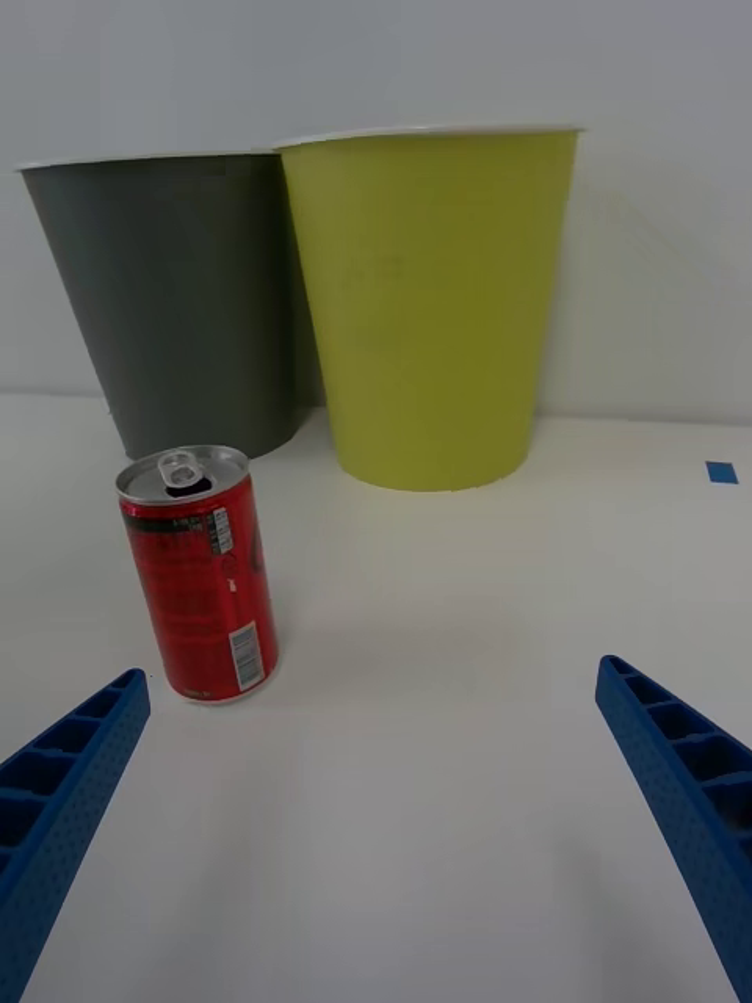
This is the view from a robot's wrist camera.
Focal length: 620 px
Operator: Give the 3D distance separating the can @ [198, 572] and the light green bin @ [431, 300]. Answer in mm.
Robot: 231 mm
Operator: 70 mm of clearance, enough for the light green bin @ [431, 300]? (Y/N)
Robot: N
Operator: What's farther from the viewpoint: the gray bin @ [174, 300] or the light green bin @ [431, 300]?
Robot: the gray bin
